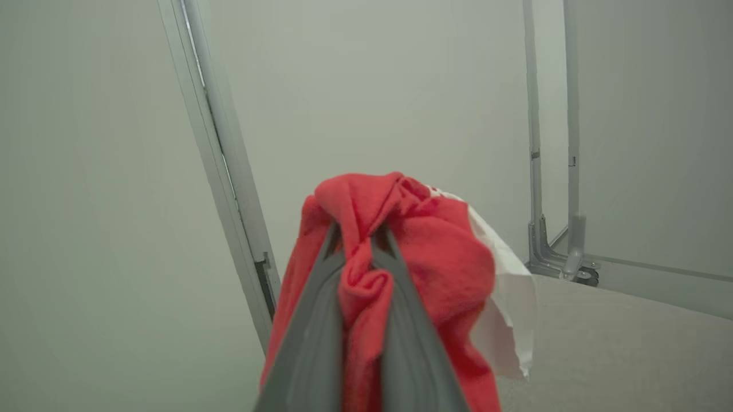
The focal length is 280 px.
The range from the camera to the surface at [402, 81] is 653 millimeters.
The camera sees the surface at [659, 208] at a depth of 916 millimeters.
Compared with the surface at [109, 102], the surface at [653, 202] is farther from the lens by 564 millimeters.
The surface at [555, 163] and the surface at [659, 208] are 359 millimeters apart.
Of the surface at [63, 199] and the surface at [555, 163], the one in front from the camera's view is the surface at [63, 199].
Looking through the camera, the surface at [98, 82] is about 355 millimeters away.
